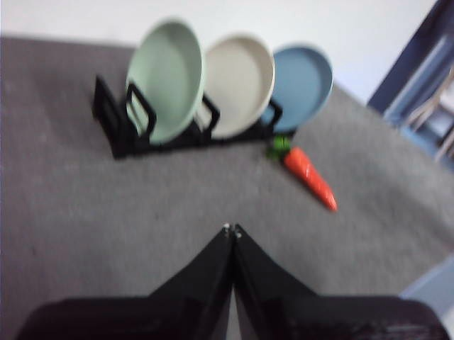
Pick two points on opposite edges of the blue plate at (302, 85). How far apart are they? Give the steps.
Real size ~ 17.2 cm
Opposite edges: (302, 45), (302, 123)
Apparent size = 123 - 45 = 78 px
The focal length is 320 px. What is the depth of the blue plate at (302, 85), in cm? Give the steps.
Depth = focal length * real size / apparent size = 320 * 17.2 / 78 = 70.6 cm
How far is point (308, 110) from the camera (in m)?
0.66
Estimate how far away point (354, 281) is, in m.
0.48
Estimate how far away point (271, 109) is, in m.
0.69
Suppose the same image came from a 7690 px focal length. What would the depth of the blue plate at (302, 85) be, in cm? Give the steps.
Depth = focal length * real size / apparent size = 7690 * 17.2 / 78 = 1695.7 cm
